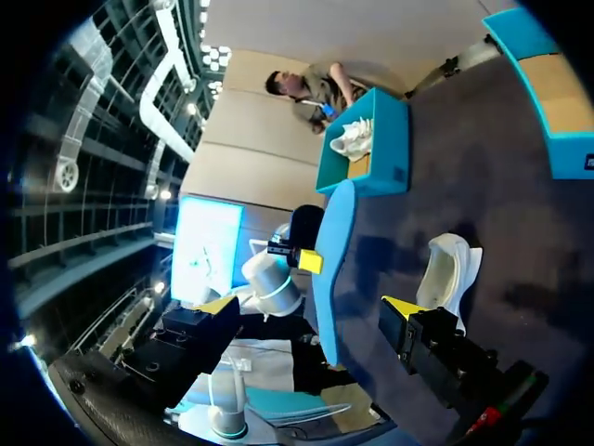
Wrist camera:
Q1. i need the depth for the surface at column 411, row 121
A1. The surface at column 411, row 121 sits about 0.483 m away.

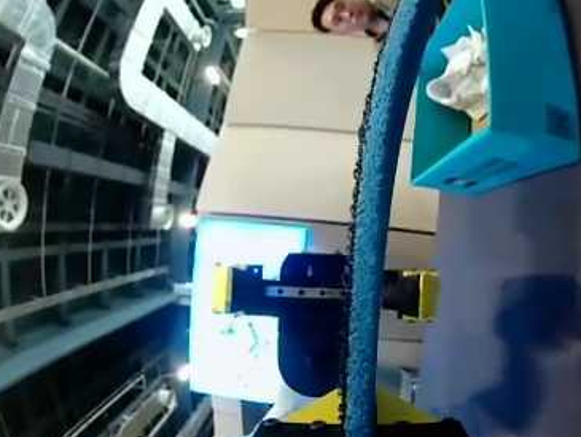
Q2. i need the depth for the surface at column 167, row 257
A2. The surface at column 167, row 257 sits about 6.364 m away.

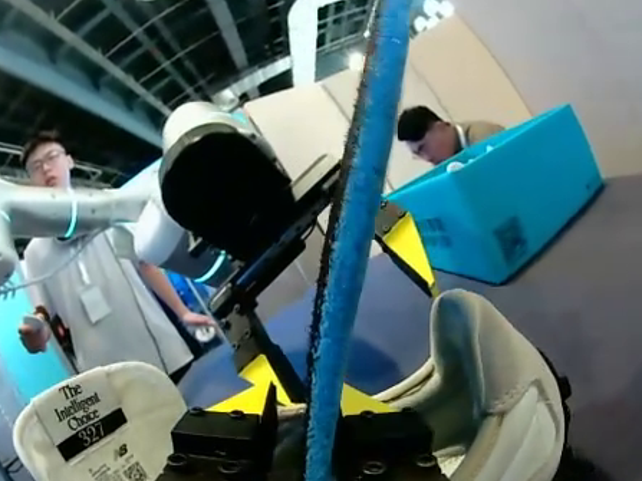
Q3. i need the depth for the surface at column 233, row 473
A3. The surface at column 233, row 473 sits about 0.055 m away.

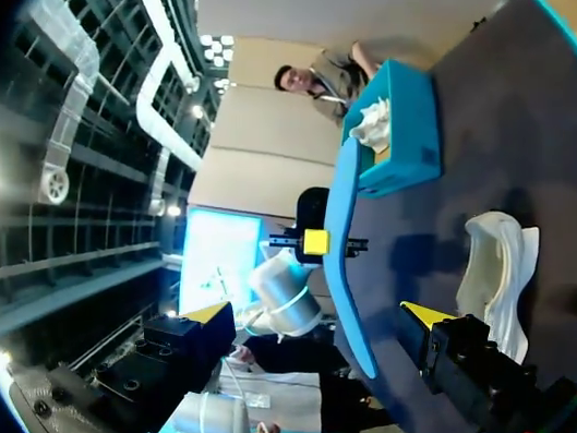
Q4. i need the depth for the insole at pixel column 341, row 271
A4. The insole at pixel column 341, row 271 sits about 0.191 m away.

